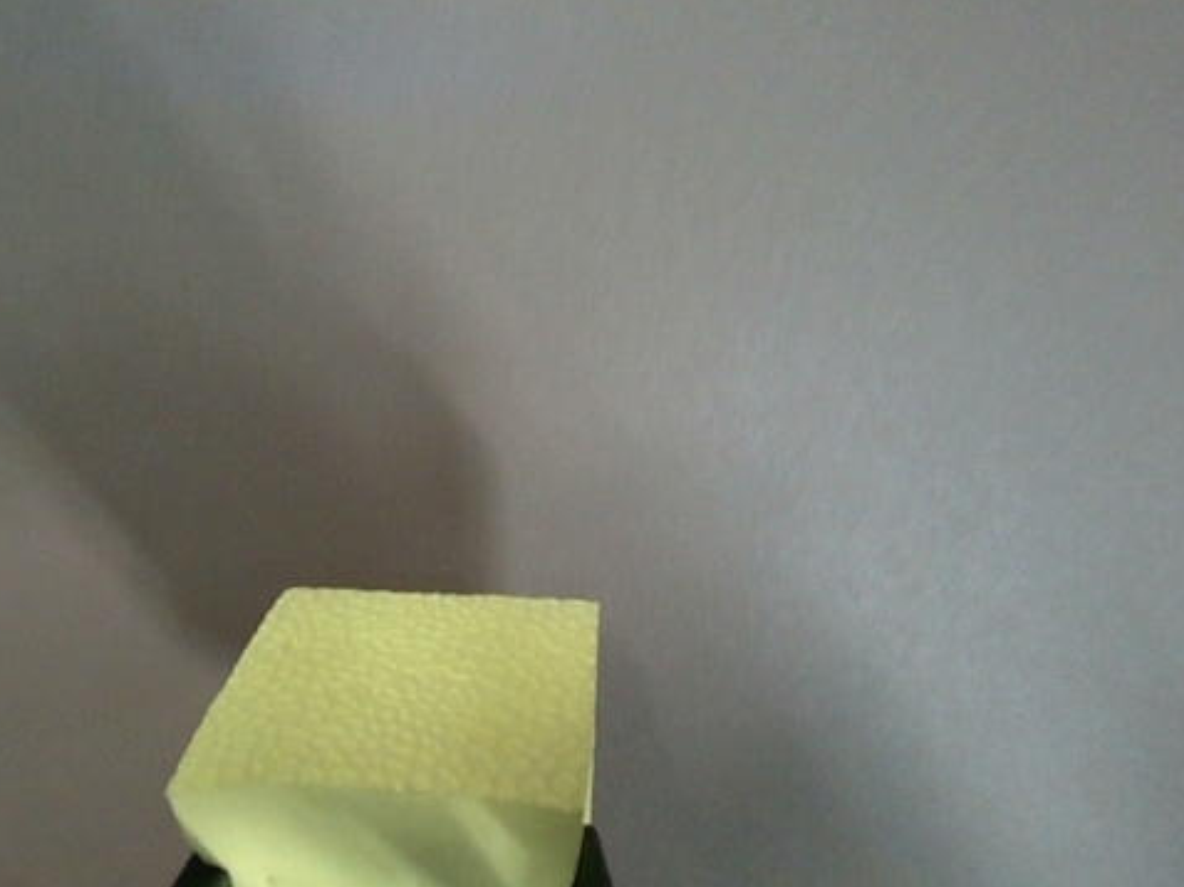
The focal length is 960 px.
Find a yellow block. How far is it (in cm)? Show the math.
Pixel: (387, 771)
Endpoints: (178, 821), (572, 865)
Size in pixels = sqrt((572 - 178)^2 + (865 - 821)^2) = 396 px
Actual size: about 5.6 cm
Depth = focal length * actual size / size in pixels = 960 * 5.6 / 396 = 13.6 cm
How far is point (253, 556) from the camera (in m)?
0.23
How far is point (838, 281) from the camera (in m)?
0.20
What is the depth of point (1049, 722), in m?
0.24
